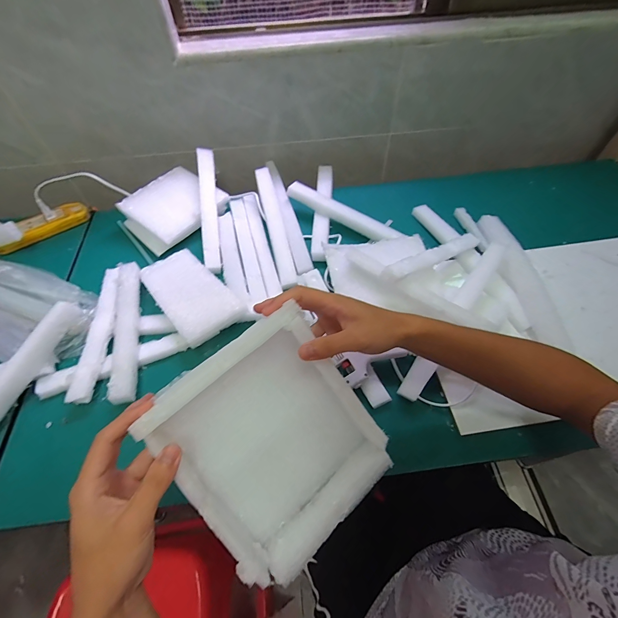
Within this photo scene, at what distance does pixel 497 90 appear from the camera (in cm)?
85.8

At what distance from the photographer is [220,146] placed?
80.3cm

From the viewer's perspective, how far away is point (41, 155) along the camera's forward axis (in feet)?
2.523

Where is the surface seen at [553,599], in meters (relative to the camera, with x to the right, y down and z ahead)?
(0.176, 0.209, 0.230)

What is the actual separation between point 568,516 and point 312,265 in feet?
3.998

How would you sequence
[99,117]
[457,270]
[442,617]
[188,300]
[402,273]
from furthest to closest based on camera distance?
1. [99,117]
2. [457,270]
3. [188,300]
4. [402,273]
5. [442,617]

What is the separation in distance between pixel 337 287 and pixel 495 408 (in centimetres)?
28.5

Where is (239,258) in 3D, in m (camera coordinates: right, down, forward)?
(-0.133, -0.098, 0.615)

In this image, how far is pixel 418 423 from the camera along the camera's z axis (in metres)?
0.447

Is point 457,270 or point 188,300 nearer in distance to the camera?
point 188,300

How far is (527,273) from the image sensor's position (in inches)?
21.63

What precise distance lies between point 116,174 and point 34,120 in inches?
6.96

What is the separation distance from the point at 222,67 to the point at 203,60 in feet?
0.125

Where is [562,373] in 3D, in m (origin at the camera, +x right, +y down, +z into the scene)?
(0.267, 0.068, 0.337)

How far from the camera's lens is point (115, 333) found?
50.4 cm

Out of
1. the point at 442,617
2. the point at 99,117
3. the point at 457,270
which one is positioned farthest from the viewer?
the point at 99,117

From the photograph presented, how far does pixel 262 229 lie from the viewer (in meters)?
0.657

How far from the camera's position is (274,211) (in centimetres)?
66.7

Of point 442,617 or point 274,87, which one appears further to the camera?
point 274,87

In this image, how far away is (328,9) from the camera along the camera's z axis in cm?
76.5

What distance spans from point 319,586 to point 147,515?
0.423m

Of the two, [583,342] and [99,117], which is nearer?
[583,342]

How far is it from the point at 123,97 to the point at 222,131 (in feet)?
0.694
